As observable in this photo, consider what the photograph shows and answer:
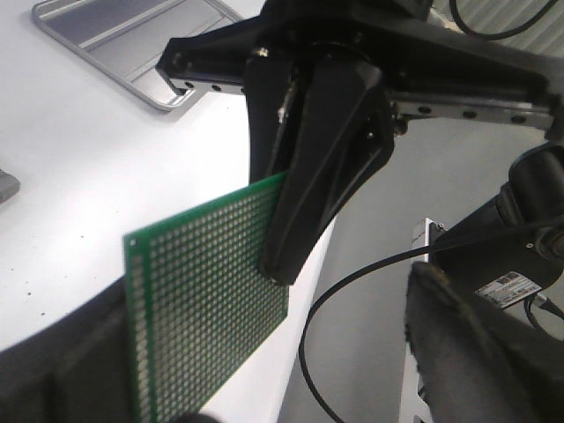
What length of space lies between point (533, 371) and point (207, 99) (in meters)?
0.405

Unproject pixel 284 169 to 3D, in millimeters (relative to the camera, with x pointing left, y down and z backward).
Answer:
(0, -8, -150)

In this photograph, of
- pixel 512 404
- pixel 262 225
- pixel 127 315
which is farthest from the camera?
pixel 262 225

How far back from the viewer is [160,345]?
104 mm

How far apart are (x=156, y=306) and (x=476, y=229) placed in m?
0.384

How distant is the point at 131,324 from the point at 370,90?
0.320 feet

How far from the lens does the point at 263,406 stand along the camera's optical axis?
0.276 meters

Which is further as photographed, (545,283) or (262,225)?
(545,283)

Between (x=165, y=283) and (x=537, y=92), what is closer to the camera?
(x=165, y=283)

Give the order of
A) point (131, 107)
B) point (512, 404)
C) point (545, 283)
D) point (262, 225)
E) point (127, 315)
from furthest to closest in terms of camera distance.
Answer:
1. point (545, 283)
2. point (131, 107)
3. point (262, 225)
4. point (127, 315)
5. point (512, 404)

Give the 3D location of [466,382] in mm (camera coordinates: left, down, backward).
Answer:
(-36, 37, -85)

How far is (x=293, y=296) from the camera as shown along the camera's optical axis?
1.127 feet

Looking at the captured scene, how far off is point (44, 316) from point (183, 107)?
227 mm

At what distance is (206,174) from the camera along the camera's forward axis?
374 millimetres

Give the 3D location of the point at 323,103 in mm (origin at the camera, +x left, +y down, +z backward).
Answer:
(-14, -29, -143)

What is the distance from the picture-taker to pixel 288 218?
0.139 metres

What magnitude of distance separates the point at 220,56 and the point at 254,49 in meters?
0.023

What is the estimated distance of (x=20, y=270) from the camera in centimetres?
25.1

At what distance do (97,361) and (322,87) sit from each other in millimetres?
103

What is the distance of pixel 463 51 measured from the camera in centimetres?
14.3

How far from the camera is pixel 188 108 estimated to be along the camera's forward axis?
1.355 ft

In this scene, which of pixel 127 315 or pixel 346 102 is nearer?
pixel 127 315

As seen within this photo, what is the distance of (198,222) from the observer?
0.109 meters
